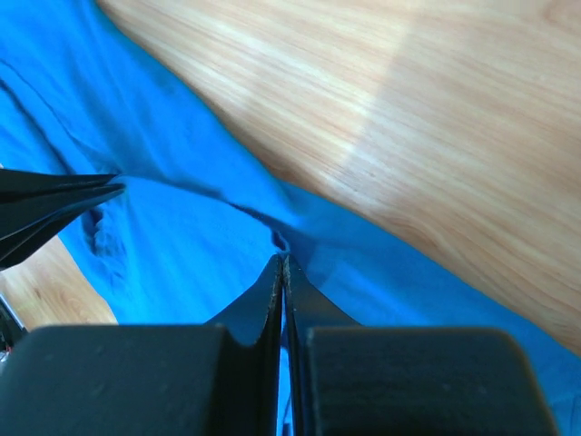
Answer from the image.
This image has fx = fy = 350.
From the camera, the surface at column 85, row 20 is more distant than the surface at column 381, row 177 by 7.6 centimetres.
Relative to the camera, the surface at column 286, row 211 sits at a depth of 16.2 centimetres.
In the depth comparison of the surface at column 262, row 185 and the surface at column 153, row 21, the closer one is the surface at column 262, row 185.
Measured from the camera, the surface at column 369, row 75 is 13.4 centimetres away.
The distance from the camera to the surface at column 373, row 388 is 3.1 centimetres.
